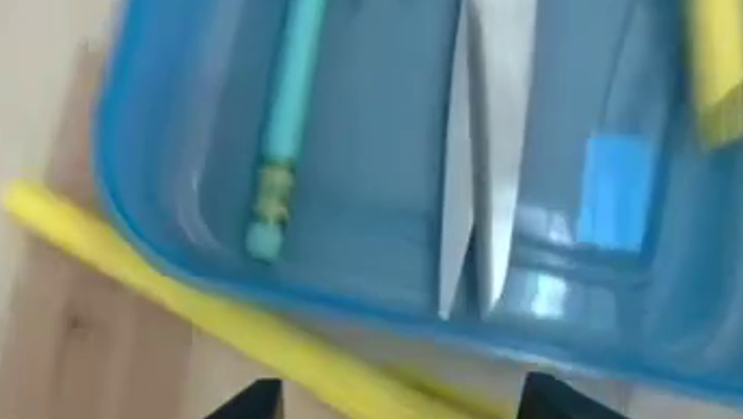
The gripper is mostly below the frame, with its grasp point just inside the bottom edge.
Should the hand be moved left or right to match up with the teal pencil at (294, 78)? Left
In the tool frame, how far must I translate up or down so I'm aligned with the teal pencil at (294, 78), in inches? Up by 1.8 in
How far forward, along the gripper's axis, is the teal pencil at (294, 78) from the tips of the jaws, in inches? Approximately 2.5 in
